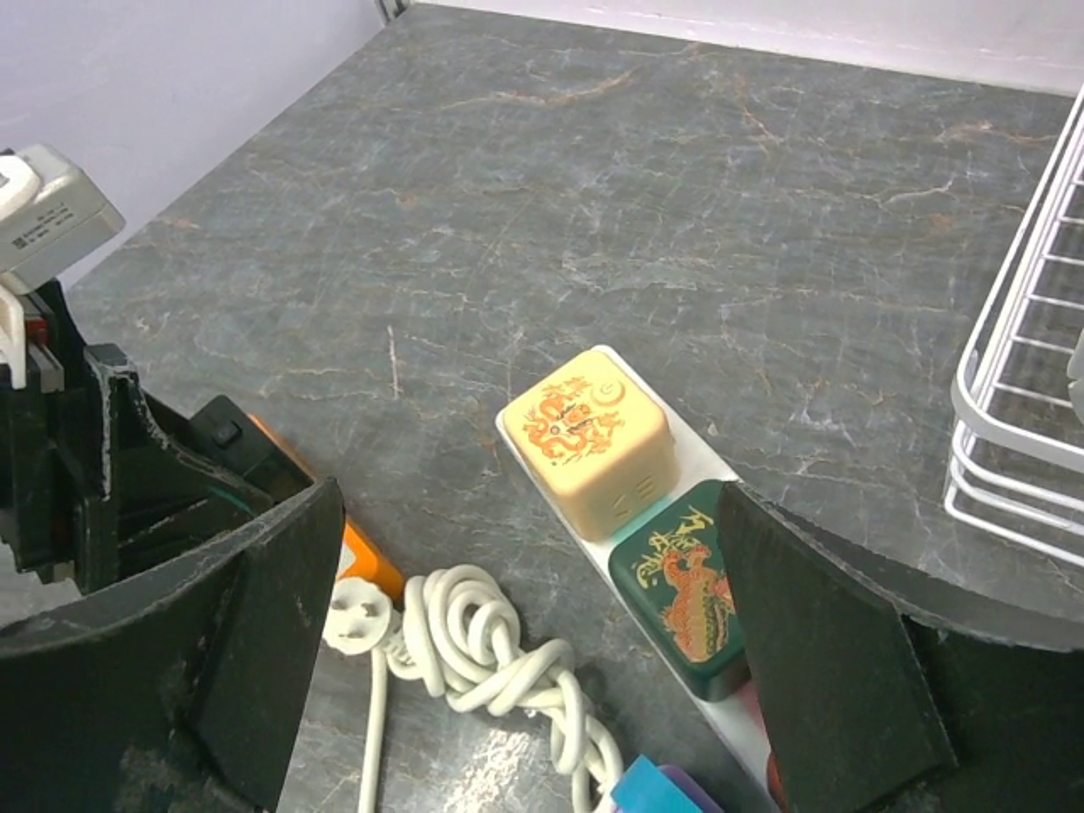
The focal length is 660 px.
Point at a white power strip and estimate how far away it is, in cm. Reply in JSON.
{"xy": [735, 720], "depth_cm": 25.5}
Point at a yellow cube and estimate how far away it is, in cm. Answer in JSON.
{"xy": [585, 427], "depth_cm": 27.6}
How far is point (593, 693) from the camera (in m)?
0.303
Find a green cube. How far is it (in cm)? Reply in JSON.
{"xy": [668, 571], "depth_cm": 23.5}
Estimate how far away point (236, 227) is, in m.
0.596
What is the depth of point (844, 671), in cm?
8.8
